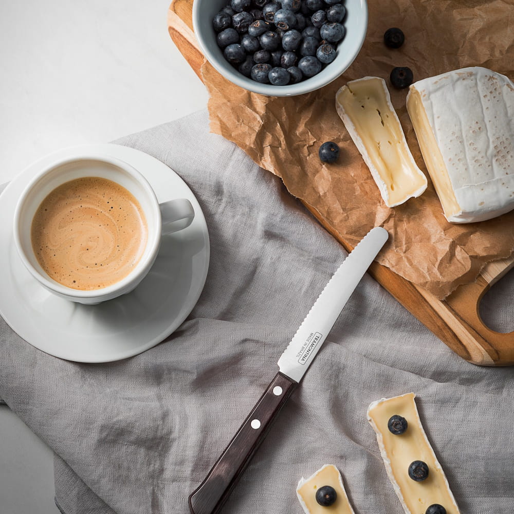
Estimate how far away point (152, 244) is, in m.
0.62
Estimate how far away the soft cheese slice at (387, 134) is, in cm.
68.9
